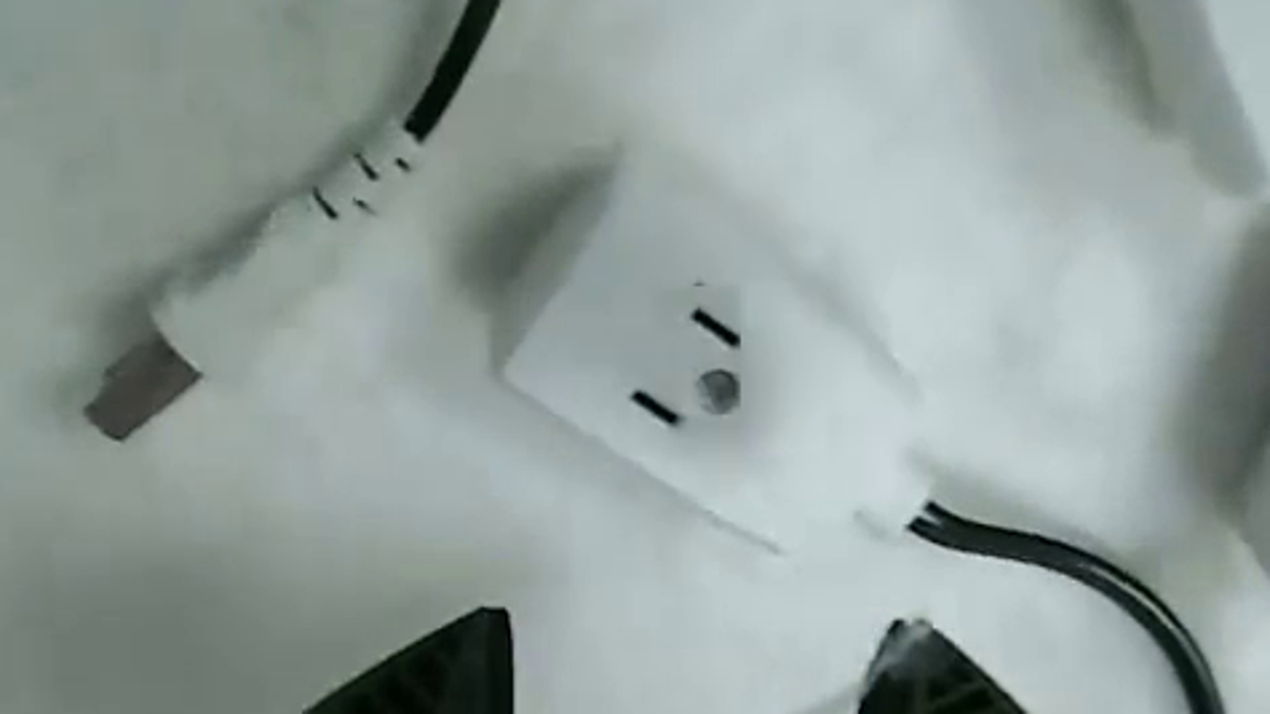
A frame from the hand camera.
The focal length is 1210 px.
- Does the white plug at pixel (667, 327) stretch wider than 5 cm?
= No.
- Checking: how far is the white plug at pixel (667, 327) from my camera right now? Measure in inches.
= 5.6
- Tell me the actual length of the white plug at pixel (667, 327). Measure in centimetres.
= 5.8
